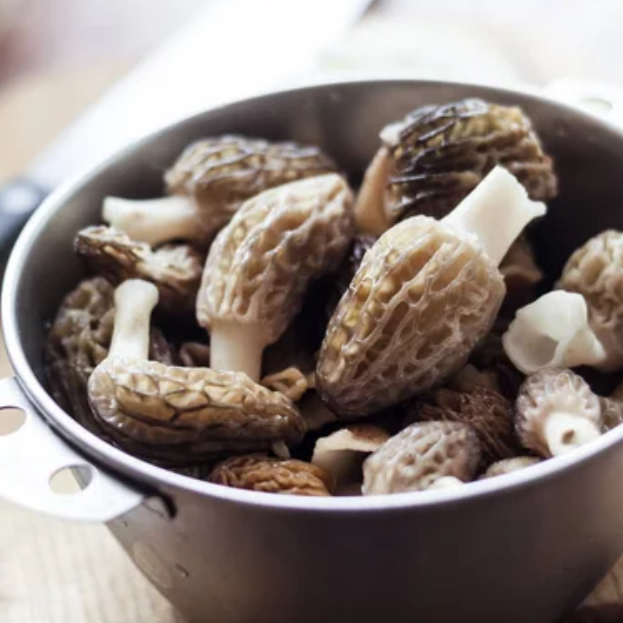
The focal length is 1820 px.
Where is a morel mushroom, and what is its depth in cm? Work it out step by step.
Location: (420, 299)
Opposite edges: (330, 405), (520, 185)
Size in pixels = √((520 - 330)² + (405 - 185)²) = 291 px
Actual size ≈ 7.3 cm
Distance = focal length · actual size / size in pixels = 1820 · 7.3 / 291 = 45.7 cm
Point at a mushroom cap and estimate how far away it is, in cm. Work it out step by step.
Location: (189, 410)
Opposite edges: (89, 395), (304, 428)
Size in pixels = √((304 - 89)² + (428 - 395)²) = 218 px
Actual size ≈ 5.4 cm
Distance = focal length · actual size / size in pixels = 1820 · 5.4 / 218 = 45.1 cm
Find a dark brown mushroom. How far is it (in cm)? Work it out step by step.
Location: (214, 187)
Opposite edges: (114, 225), (315, 147)
Size in pixels = √((315 - 114)² + (225 - 147)²) = 216 px
Actual size ≈ 6.2 cm
Distance = focal length · actual size / size in pixels = 1820 · 6.2 / 216 = 52.2 cm
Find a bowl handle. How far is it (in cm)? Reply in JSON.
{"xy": [34, 458], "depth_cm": 42.5}
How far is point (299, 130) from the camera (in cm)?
55.6
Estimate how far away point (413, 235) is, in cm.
45.7
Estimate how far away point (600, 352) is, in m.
0.48
